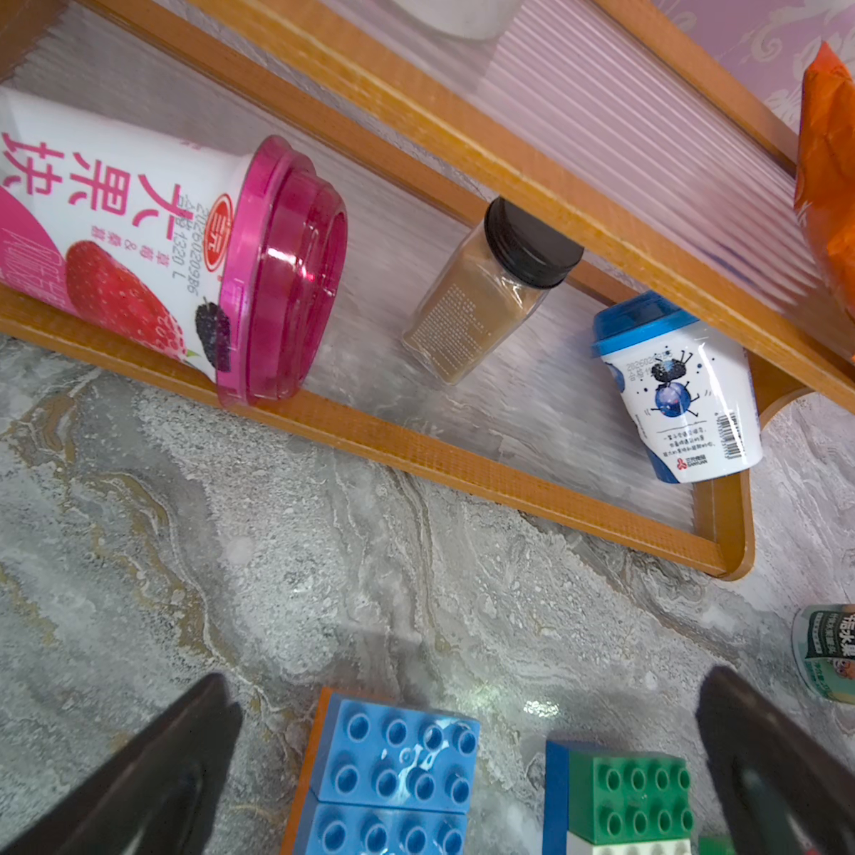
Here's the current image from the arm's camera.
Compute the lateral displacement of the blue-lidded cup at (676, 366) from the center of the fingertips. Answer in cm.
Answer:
Best guess: 12.4 centimetres right.
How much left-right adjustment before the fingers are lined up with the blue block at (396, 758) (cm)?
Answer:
Approximately 2.9 centimetres left.
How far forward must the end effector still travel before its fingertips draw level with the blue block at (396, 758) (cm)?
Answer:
Approximately 5.1 centimetres.
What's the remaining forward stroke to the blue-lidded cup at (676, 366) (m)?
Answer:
Approximately 0.207 metres.
